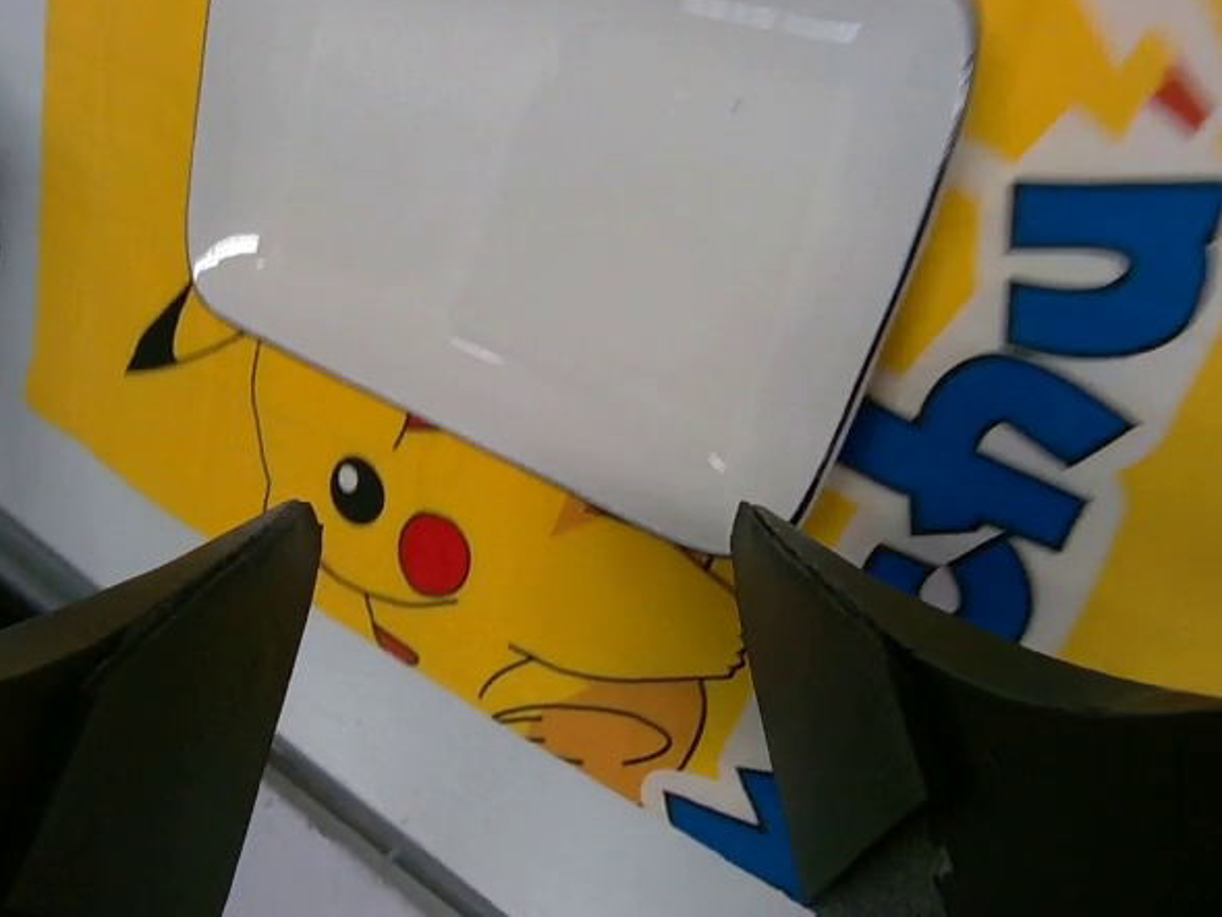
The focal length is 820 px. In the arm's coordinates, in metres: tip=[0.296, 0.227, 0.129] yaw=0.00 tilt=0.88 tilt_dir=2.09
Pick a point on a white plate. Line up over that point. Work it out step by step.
White plate: pixel (579, 185)
Going straight down, the gripper lands at: (704, 449)
Offset right in the picture ≈ -0.041 m
Offset up in the picture ≈ 0.074 m
Picture right, in the arm's axes = (cos(yaw), sin(yaw)) = (cos(0.00), sin(0.00)) = (1.000, 0.000)
Picture up, in the arm's axes = (-sin(yaw), cos(yaw)) = (0.000, 1.000)
Move = offset right * picture right + offset up * picture up = -0.041 * (1.000, 0.000) + 0.074 * (0.000, 1.000) = (-0.041, 0.074) m
New position = tip + move = (0.296, 0.227) + (-0.041, 0.074) = (0.255, 0.301) m
Distance to move = sqrt((-0.041)^2 + 0.074^2) = 0.085 m
Lined up before the move (within 0.02 m)? 0.085 >= 0.02, so no
